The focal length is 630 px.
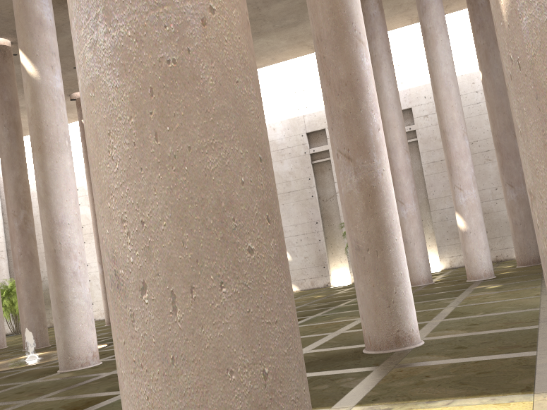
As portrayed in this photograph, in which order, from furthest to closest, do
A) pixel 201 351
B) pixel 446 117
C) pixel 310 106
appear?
pixel 310 106, pixel 446 117, pixel 201 351

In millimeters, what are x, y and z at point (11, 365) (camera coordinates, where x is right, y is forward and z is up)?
(-6649, 16287, -4094)

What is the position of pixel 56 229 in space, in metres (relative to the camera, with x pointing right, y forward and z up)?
(-4.46, 13.12, -0.51)

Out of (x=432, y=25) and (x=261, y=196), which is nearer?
(x=261, y=196)

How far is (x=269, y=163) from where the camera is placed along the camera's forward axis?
2758 mm

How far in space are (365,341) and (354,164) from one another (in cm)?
254

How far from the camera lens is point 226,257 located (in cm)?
245

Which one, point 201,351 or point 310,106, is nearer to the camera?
point 201,351

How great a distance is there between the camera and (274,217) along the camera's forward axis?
2.67m

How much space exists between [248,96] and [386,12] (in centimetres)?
2337

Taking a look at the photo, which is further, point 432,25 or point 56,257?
point 432,25

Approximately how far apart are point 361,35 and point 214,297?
24.3 feet

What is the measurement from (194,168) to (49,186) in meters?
11.6

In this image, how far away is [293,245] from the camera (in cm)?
2989

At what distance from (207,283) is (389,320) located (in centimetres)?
658

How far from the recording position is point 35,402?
953 cm

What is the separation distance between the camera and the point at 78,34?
2.67m

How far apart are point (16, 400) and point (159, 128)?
9074 millimetres

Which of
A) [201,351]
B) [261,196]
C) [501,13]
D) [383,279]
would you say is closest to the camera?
[201,351]

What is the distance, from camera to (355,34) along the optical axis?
902cm

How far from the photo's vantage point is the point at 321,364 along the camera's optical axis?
8522 mm

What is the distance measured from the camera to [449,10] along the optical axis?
2529cm

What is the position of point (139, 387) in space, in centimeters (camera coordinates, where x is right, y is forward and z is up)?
(-52, 246, -71)
